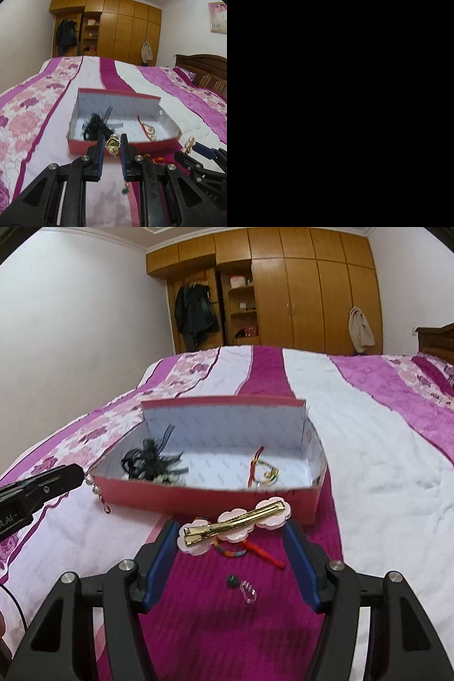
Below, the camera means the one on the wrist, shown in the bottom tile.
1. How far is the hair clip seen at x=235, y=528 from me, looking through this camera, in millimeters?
109
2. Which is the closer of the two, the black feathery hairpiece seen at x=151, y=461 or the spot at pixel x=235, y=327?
black feathery hairpiece seen at x=151, y=461
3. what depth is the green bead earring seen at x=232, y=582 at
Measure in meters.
0.14
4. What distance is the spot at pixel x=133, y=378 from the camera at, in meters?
2.21
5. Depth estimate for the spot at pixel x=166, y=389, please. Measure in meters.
0.85
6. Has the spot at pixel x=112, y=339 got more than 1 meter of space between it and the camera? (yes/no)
yes
